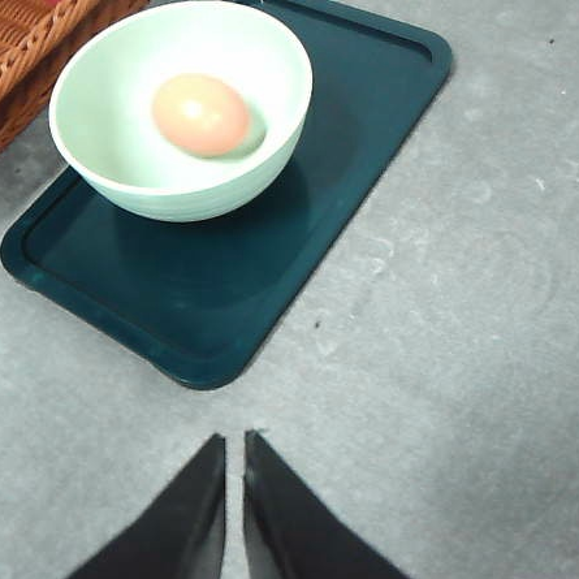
**Question:** Would the egg at pixel [201, 113] go between two walls 10 centimetres apart?
a: No
b: Yes
**Answer:** b: Yes

**Question:** I want to know how far the tray at pixel [191, 296] is from the bowl at pixel [102, 126].
a: 5.4 centimetres
b: 16.1 centimetres
c: 11.2 centimetres
d: 7.7 centimetres
**Answer:** c: 11.2 centimetres

